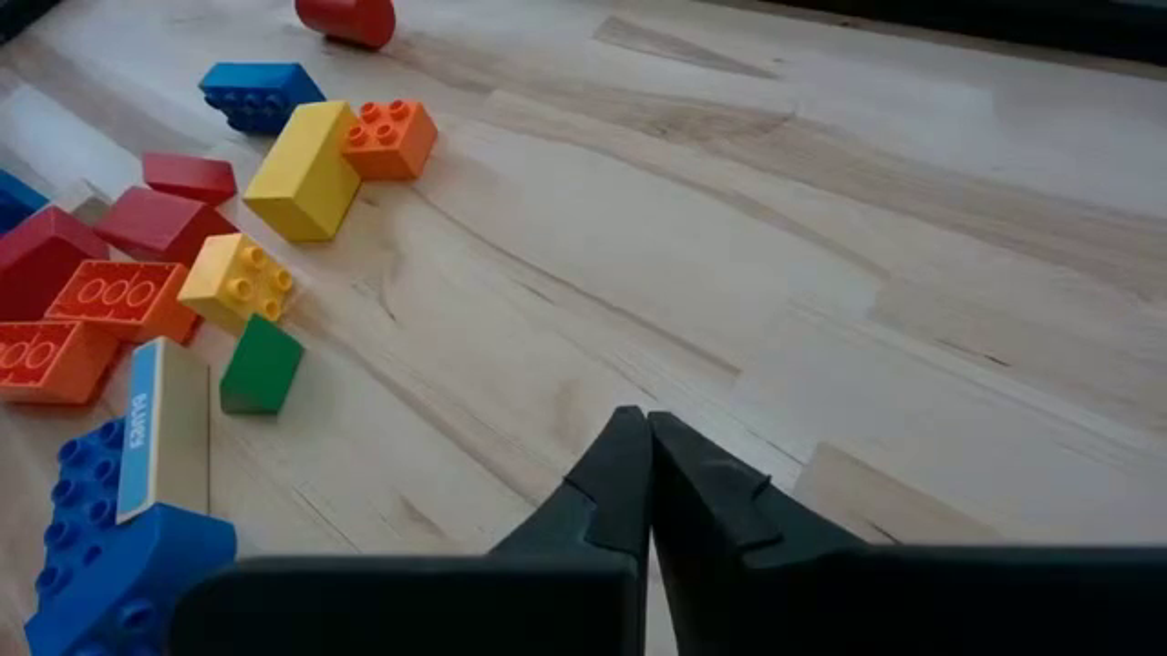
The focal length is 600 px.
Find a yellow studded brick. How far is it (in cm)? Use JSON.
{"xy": [239, 276], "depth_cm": 24.1}
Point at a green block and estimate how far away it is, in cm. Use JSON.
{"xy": [261, 365], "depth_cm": 22.7}
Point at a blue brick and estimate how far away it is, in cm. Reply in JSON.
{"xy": [110, 529], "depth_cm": 19.9}
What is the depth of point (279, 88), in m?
0.298
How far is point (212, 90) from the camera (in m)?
0.317
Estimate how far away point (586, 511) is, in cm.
6.8
